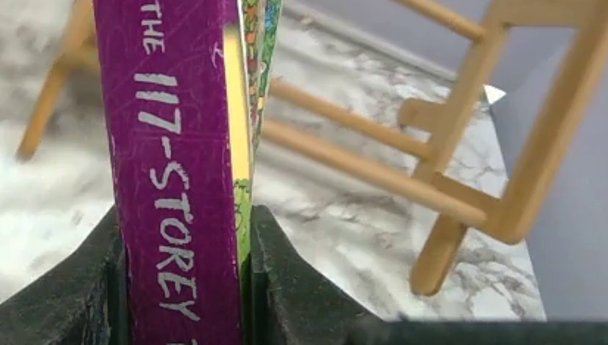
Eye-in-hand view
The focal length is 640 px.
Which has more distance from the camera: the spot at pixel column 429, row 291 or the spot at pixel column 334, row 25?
the spot at pixel column 334, row 25

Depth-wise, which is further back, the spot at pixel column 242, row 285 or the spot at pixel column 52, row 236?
the spot at pixel column 52, row 236

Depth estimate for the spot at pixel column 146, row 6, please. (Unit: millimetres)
90 mm

